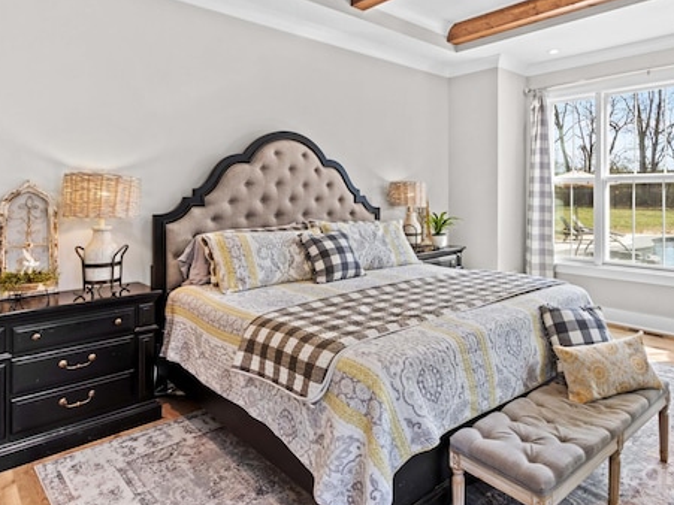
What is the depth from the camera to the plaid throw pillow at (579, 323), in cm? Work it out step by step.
Opposite edges: (543, 326), (607, 326)
Real size across the line of sight ≈ 32.3 cm
Apparent size = 607 − 543 = 64 px
Focal length ≈ 490 px
Depth = focal length × real size ÷ apparent size = 490 × 32.3 ÷ 64 = 247.3 cm
